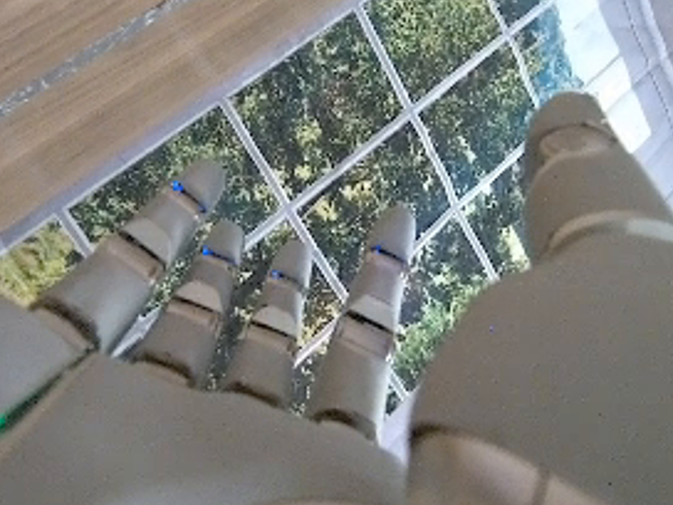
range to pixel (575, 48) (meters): 0.851
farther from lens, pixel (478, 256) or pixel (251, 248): pixel (478, 256)
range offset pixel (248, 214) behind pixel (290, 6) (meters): 0.083
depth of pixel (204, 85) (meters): 0.539
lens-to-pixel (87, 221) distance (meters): 0.517
